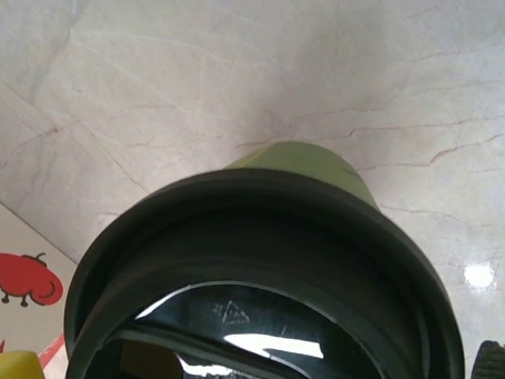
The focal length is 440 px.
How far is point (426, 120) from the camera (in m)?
0.174
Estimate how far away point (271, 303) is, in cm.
7.7
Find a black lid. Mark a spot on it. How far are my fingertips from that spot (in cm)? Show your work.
Where the fingertips would meet: pixel (260, 371), depth ≈ 9.3 cm
Black lid: pixel (259, 328), depth ≈ 7.9 cm
Ahead = object depth − fingertip depth = 7.9 − 9.3 = -1.4 cm
Right of the fingertips ≈ 0.0 cm
Down from the fingertips ≈ -1.3 cm
Total distance = √(ahead² + right² + down²) = √((-1.4)² + 0.0² + (-1.3)²) = 1.9 cm
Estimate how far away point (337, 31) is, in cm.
16.9
